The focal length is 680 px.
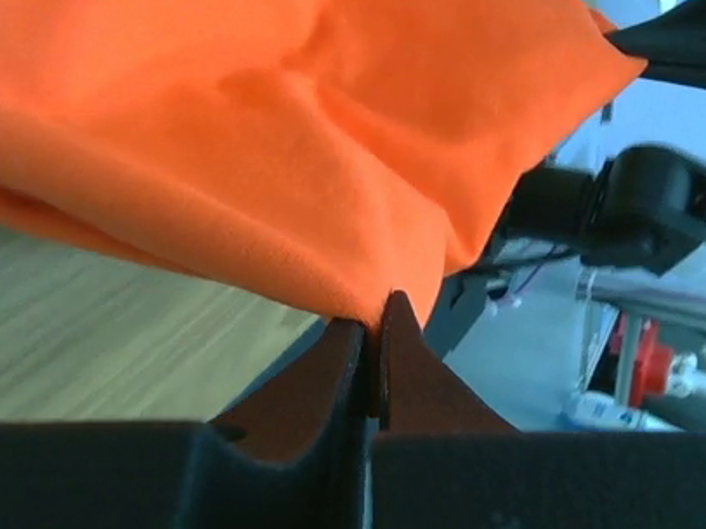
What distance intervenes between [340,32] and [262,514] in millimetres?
233

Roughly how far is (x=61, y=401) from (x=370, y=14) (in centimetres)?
17.5

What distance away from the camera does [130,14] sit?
0.635 feet

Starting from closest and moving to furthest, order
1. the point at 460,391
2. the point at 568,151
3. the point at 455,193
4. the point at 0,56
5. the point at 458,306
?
the point at 460,391
the point at 0,56
the point at 455,193
the point at 458,306
the point at 568,151

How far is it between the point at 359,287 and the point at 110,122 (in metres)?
0.097

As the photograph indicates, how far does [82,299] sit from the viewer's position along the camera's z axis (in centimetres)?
22.0

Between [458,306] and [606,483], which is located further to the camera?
[458,306]

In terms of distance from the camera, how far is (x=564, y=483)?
3.1cm

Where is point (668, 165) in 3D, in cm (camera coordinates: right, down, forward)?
(22.3, -6.9, 45.8)

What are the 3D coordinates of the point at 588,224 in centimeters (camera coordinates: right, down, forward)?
(16.9, -2.9, 47.4)

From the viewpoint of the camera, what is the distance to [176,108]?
0.204m

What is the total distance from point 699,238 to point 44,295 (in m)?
0.400

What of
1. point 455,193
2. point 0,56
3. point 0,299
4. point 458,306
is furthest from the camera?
point 458,306

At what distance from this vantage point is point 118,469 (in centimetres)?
3.3

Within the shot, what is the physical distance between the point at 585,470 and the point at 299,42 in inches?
9.44

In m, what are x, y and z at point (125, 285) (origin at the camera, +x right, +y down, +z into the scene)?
(-0.076, 0.007, 0.234)

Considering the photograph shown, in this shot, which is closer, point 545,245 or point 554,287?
point 545,245

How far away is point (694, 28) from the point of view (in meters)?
0.240

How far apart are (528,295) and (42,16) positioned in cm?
57.4

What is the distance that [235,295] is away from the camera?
28.5 cm

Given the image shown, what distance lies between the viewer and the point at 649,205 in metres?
0.445

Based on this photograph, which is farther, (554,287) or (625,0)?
(554,287)

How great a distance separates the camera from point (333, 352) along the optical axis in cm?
10.6
